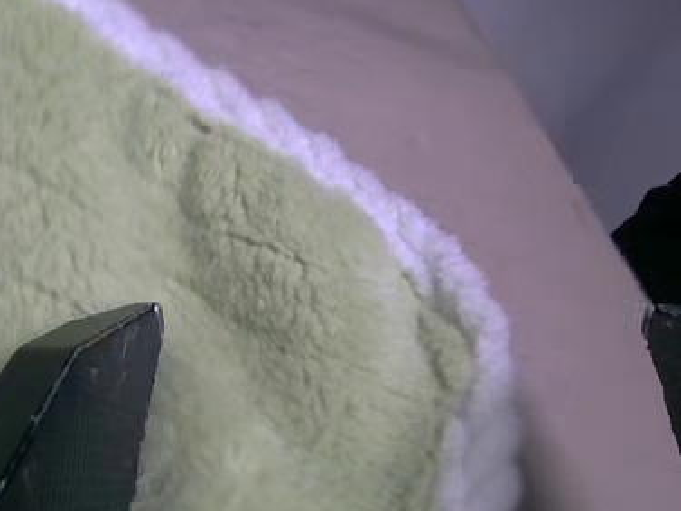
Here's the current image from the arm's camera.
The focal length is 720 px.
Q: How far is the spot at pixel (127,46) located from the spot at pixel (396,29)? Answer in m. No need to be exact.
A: Straight line: 0.10 meters.
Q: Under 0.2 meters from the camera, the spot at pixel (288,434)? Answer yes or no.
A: yes
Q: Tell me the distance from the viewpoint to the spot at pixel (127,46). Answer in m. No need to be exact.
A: Roughly 0.13 meters from the viewpoint.
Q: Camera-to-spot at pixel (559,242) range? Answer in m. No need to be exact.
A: About 0.16 meters from the camera.
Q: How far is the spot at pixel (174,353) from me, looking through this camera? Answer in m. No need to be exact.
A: I'd say 0.10 meters.
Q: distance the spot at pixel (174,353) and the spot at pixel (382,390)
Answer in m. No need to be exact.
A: Estimated: 0.03 meters.
